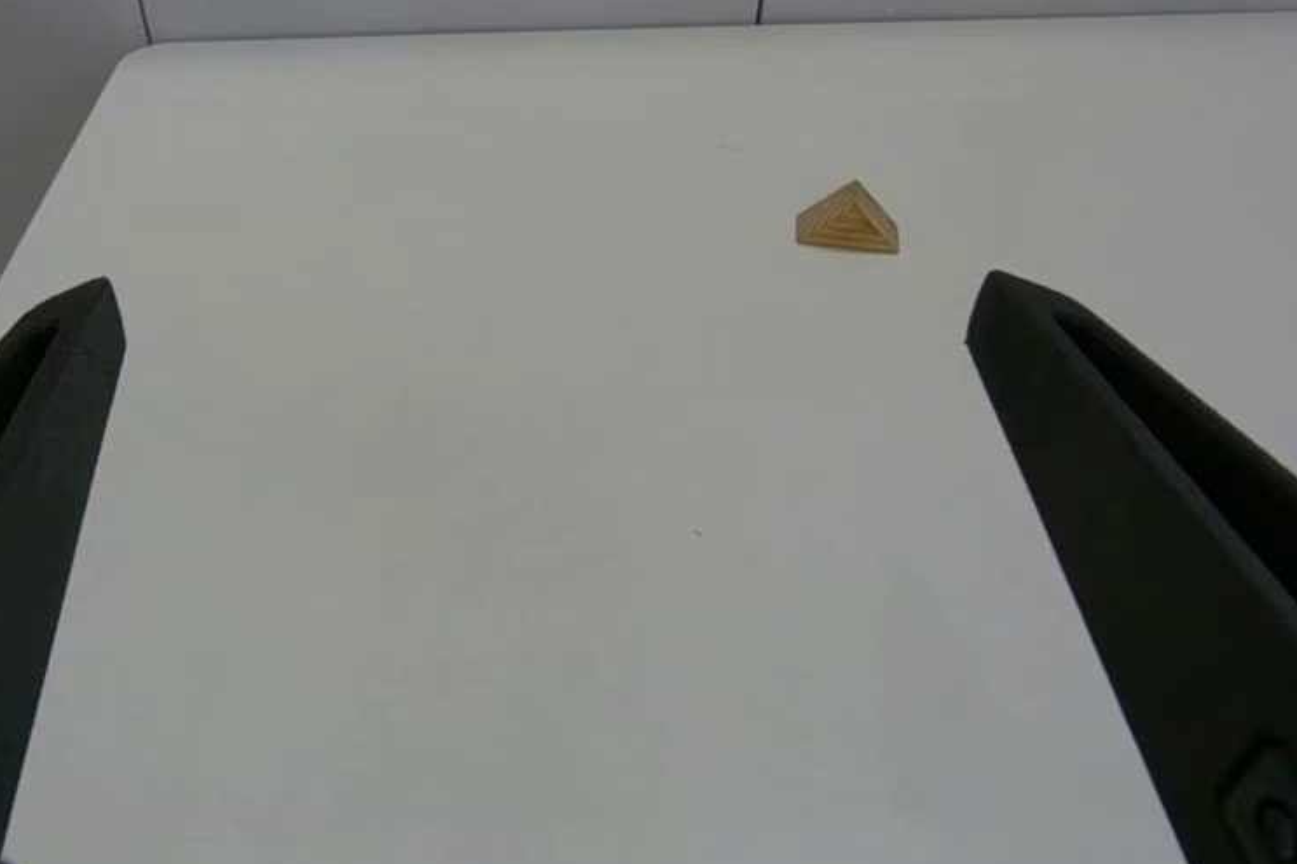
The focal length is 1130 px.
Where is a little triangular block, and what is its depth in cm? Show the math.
Pixel: (849, 224)
Edge pixels: (804, 210), (891, 218)
Apparent size = √((891 − 804)² + (218 − 210)²) = 87 px
Real size ≈ 4.1 cm
Depth = focal length × real size / apparent size = 1130 × 4.1 / 87 = 53.3 cm
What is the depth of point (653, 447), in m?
0.445
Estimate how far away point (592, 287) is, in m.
0.522
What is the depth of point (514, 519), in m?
0.418
